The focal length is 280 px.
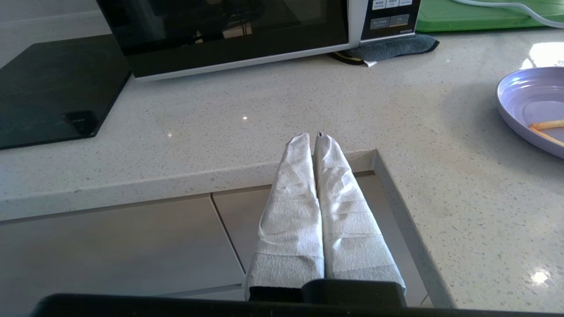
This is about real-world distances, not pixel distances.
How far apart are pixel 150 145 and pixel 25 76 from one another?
1.313 feet

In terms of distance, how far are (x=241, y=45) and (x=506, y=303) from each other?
1.457ft

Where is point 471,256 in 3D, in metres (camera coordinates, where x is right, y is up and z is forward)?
(0.162, -0.083, 0.238)

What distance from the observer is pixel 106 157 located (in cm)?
38.6

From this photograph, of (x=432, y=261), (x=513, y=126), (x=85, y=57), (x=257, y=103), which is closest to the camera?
(x=432, y=261)

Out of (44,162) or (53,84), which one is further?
(53,84)

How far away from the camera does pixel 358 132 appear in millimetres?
354

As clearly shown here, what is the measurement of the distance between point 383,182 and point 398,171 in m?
0.022

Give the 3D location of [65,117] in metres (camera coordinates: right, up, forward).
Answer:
(-0.354, 0.069, 0.452)

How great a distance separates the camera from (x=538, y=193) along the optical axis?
0.275 m

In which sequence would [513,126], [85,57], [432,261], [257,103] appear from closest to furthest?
1. [432,261]
2. [513,126]
3. [257,103]
4. [85,57]

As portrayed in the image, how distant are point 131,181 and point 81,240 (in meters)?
0.147

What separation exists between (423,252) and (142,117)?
16.72 inches

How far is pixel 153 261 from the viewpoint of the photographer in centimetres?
45.8

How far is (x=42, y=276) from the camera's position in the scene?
44.9cm

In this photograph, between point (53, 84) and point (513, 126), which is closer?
point (513, 126)

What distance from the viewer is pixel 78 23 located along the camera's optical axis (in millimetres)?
751

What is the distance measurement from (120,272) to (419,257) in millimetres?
461

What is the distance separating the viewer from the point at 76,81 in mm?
525

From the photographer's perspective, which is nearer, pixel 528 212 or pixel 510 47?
pixel 528 212

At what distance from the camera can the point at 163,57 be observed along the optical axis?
44.3 cm

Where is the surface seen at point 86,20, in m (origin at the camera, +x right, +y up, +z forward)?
(-0.532, 0.375, 0.749)

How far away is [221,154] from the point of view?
0.358 metres
